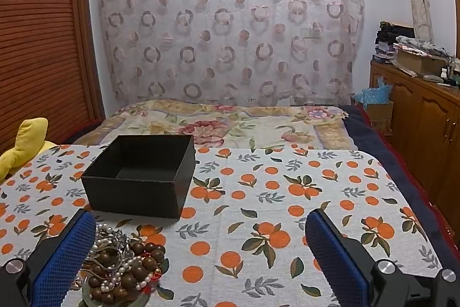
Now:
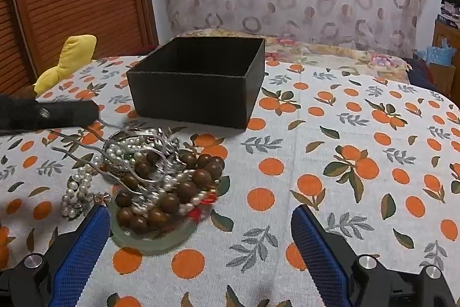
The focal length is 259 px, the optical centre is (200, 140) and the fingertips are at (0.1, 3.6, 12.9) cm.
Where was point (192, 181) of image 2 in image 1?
[142, 266]
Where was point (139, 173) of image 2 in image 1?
[102, 263]
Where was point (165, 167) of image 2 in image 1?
[121, 257]
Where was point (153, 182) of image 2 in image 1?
[114, 269]
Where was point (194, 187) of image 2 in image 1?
[145, 270]
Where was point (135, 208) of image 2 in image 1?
[103, 288]
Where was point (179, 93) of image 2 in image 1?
[123, 194]
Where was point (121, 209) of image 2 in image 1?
[94, 289]
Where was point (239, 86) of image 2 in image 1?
[169, 188]
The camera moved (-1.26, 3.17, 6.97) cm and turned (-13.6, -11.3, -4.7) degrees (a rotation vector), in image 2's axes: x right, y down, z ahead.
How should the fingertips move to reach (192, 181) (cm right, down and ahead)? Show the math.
Same point in image 1: (142, 266)
Lens distortion: too large to triangulate
Estimated depth: about 17.4 cm
Right of the camera = (x - centre x) * depth / focal length = (192 - 200) * 17.4 / 259 = -0.5 cm
Down from the camera = (y - centre y) * depth / focal length = (181 - 140) * 17.4 / 259 = 2.8 cm
From the fingertips = (right, down, depth) - fingertips = (-0.5, 2.8, 17.4) - (0.1, 3.6, 12.9) = (-0.6, -0.8, 4.5) cm
Is that point where the fingertips would close? no
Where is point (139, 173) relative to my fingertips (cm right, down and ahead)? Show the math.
Same point in image 1: (102, 263)
Lens distortion: too large to triangulate
Estimated depth: about 19.0 cm
Right of the camera = (x - centre x) * depth / focal length = (139 - 200) * 19.0 / 259 = -4.5 cm
Down from the camera = (y - centre y) * depth / focal length = (173 - 140) * 19.0 / 259 = 2.4 cm
From the fingertips = (right, down, depth) - fingertips = (-4.5, 2.4, 19.0) - (0.1, 3.6, 12.9) = (-4.6, -1.2, 6.1) cm
Is that point where the fingertips would close? no
